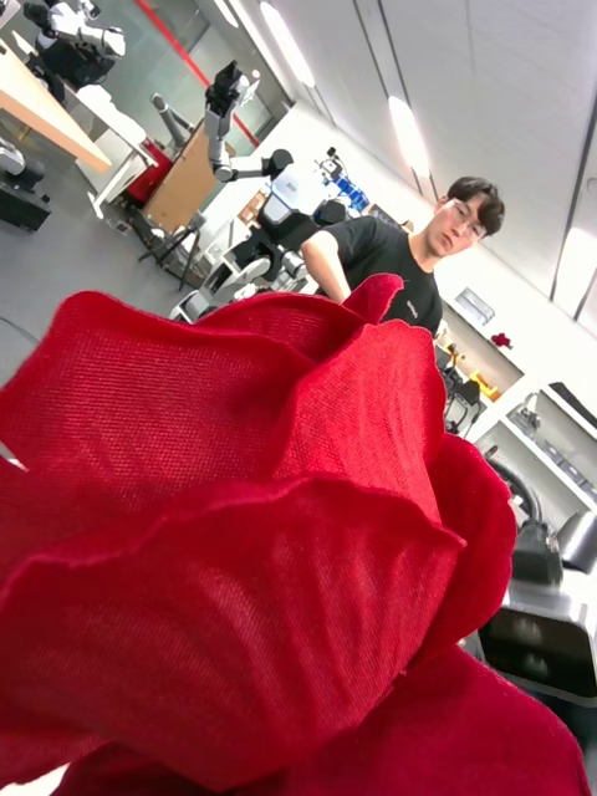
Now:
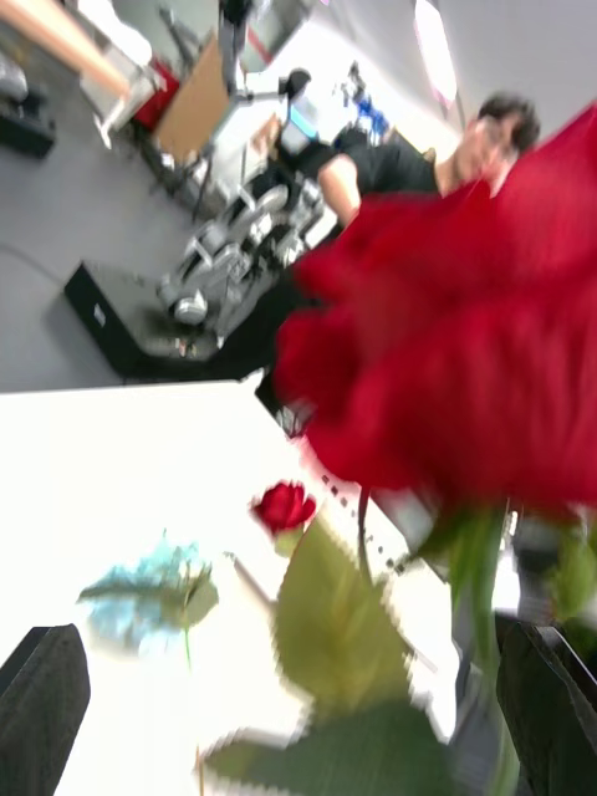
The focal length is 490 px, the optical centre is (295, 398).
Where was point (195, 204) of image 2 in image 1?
[183, 272]
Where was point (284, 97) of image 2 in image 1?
[267, 175]
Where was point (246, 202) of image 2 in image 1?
[230, 269]
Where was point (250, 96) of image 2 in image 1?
[235, 173]
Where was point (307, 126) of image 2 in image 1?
[289, 200]
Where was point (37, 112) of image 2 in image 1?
[33, 186]
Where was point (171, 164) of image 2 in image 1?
[160, 234]
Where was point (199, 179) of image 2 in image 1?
[187, 248]
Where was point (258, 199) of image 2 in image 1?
[241, 266]
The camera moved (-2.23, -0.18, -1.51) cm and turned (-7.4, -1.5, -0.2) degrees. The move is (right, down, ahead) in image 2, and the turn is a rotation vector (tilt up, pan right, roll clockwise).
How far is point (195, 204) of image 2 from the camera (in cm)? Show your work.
Match in image 1: (183, 272)
Lens distortion: small
Corrected for the turn = (183, 272) rotated by (7.4, 1.5, 0.2) degrees = (192, 202)
Parallax in x = 192 - 195 = -3 px, too small to triangulate
Depth by eye ≈ 481.5 cm
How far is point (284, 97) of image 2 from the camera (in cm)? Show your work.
Match in image 1: (267, 175)
Lens distortion: small
Corrected for the turn = (267, 175) rotated by (7.4, 1.5, 0.2) degrees = (279, 94)
Parallax in x = 279 - 284 = -5 px, too small to triangulate
Depth by eye ≈ 207.4 cm
